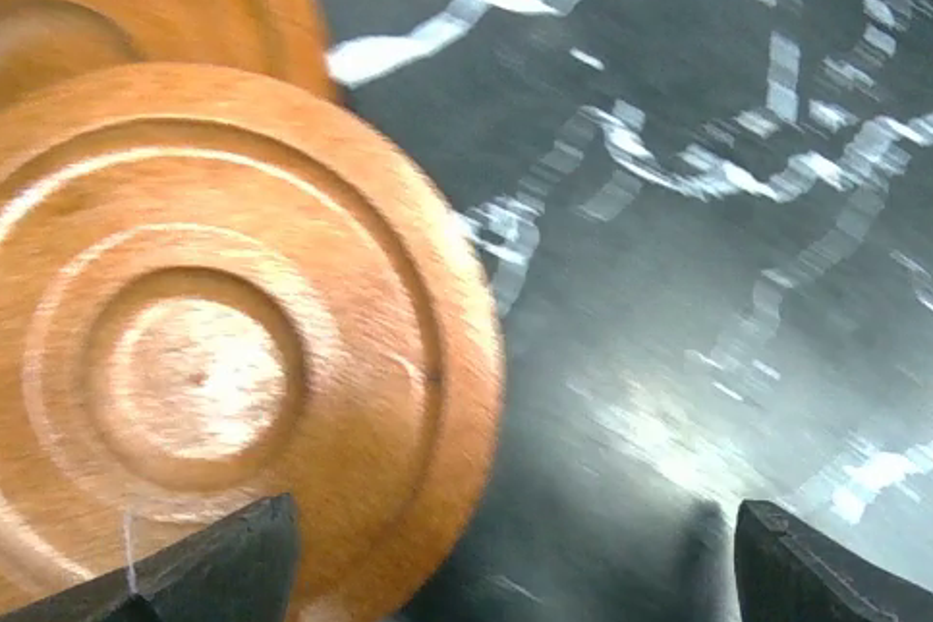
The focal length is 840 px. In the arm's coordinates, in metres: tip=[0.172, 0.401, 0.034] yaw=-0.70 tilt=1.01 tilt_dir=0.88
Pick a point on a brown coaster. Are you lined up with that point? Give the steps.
Brown coaster: at (180, 335)
Going straight down, the gripper lands at: (514, 520)
Error right in the picture ≈ -0.060 m
Error up in the picture ≈ 0.033 m
Picture right, in the arm's axes = (cos(yaw), sin(yaw)) = (cos(-0.70), sin(-0.70)) = (0.765, -0.644)
Picture up, in the arm's axes = (-sin(yaw), cos(yaw)) = (0.644, 0.765)
Move = error right × picture right + error up × picture up = -0.060 × (0.765, -0.644) + 0.033 × (0.644, 0.765) = (-0.025, 0.064) m
Goal = tip + move = (0.172, 0.401) + (-0.025, 0.064) = (0.147, 0.465) m
Distance to move = √((-0.025)² + 0.064²) = 0.069 m
Lined up (within 0.02 m)? 0.069 ≥ 0.02, so no
